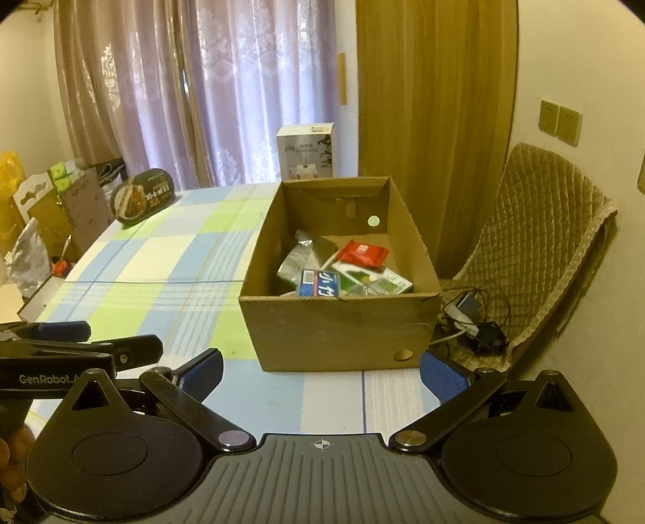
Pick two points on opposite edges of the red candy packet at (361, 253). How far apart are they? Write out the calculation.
True size: about 6.7 cm
Endpoints: (342, 249), (385, 259)
Apparent size = sqrt((385 - 342)^2 + (259 - 249)^2) = 44 px
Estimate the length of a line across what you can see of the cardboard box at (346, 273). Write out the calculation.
True size: about 21.9 cm
Endpoints: (244, 279), (433, 269)
Apparent size = sqrt((433 - 244)^2 + (279 - 269)^2) = 189 px
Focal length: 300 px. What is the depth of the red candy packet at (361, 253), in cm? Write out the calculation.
Distance = focal length * true size / apparent size = 300 * 6.7 / 44 = 45.7 cm
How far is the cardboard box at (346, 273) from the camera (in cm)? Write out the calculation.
Distance = focal length * true size / apparent size = 300 * 21.9 / 189 = 34.8 cm
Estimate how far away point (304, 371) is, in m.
0.379
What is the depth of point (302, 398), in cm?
35.0
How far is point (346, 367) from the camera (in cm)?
36.8
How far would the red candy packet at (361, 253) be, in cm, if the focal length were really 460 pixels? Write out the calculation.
Distance = focal length * true size / apparent size = 460 * 6.7 / 44 = 70.0 cm
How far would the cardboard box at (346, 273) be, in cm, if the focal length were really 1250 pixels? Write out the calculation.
Distance = focal length * true size / apparent size = 1250 * 21.9 / 189 = 144.8 cm
